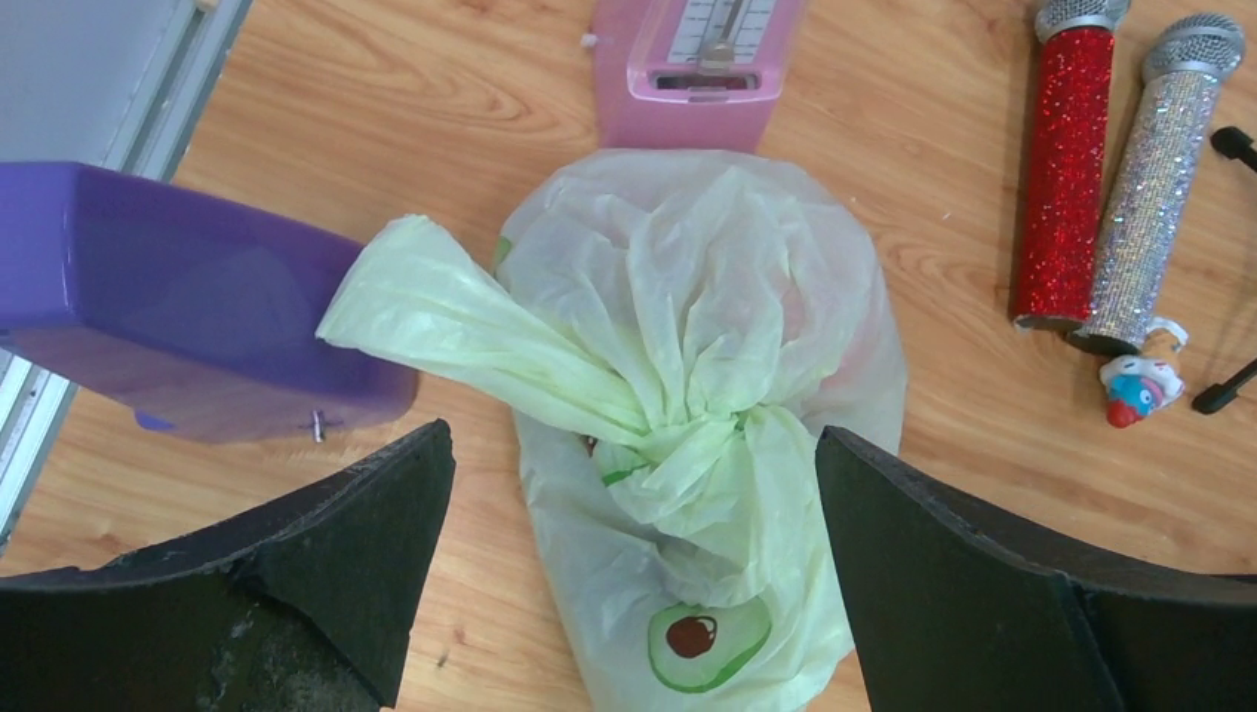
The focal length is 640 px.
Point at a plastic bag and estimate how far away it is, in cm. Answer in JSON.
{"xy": [678, 334], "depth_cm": 25.5}
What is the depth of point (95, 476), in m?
0.312
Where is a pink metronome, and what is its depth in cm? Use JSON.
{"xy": [691, 58], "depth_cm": 30.2}
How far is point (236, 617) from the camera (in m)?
0.069
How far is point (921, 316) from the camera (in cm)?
39.6
